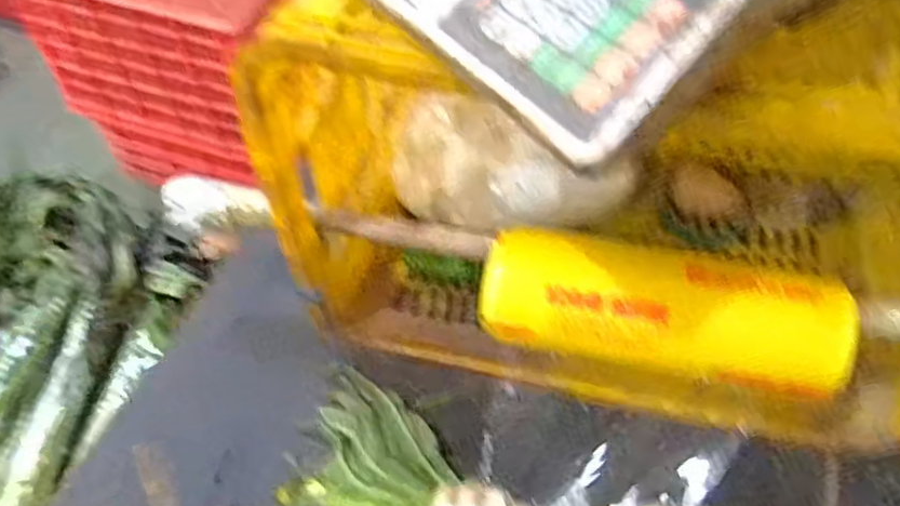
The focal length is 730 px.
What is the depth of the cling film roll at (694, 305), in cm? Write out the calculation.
Edges: (480, 276), (859, 349)
Physical size ≈ 30.0 cm
Size in the image = sqrt((859 - 480)^2 + (349 - 276)^2) = 386 px
Distance from the camera = focal length * physical size / size in the image = 730 * 30.0 / 386 = 56.7 cm
